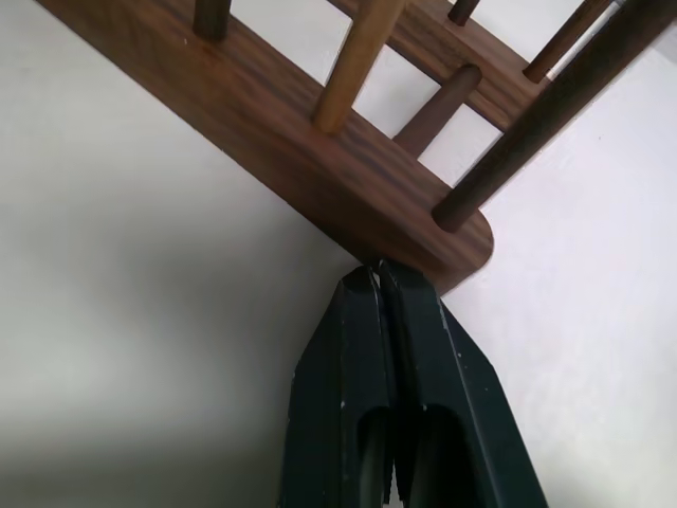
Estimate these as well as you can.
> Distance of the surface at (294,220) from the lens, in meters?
I'd say 0.104 meters.
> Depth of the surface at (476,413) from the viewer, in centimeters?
Close to 5.8 centimeters.
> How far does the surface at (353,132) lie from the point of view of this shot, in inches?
3.8 inches.
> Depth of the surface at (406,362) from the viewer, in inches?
Its depth is about 2.5 inches.
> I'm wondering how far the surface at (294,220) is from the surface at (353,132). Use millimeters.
Best guess: 26 millimeters.
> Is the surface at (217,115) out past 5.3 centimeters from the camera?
yes
